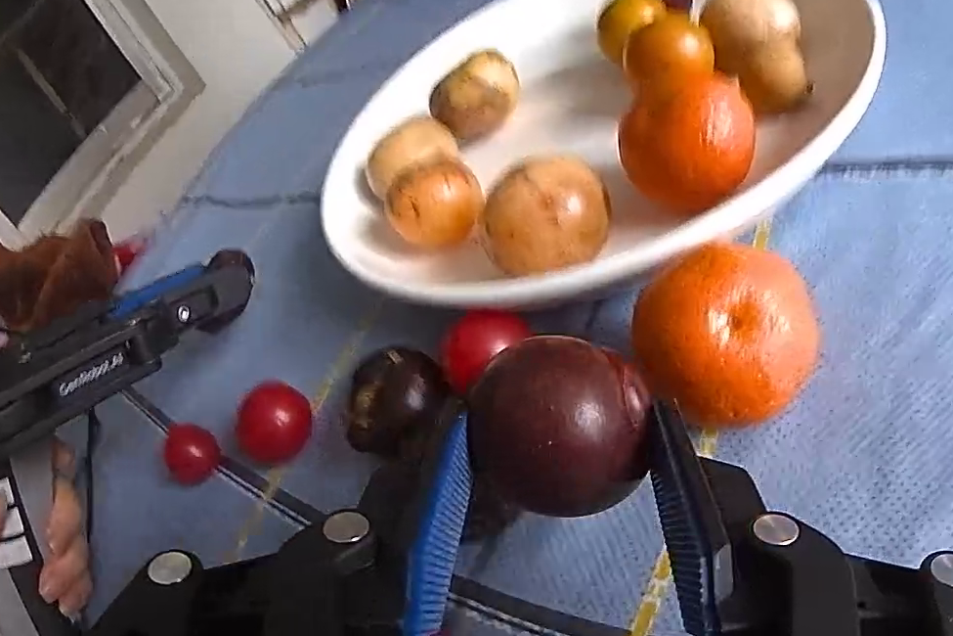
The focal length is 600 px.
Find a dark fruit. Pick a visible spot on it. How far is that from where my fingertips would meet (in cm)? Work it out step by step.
Where the fingertips would meet: pixel (569, 429), depth ≈ 12.9 cm
Dark fruit: pixel (557, 410), depth ≈ 11.2 cm
Forward = object depth − fingertip depth = 11.2 − 12.9 = -1.7 cm
Right of the fingertips ≈ -0.2 cm
Down from the fingertips ≈ -0.9 cm
Straight-line distance = √(forward² + right² + down²) = √((-1.7)² + (-0.2)² + (-0.9)²) = 1.9 cm
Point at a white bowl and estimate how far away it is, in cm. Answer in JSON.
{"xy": [573, 101], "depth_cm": 28.6}
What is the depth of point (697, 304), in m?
0.14
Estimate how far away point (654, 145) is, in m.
0.18
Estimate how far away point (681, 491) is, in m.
0.09
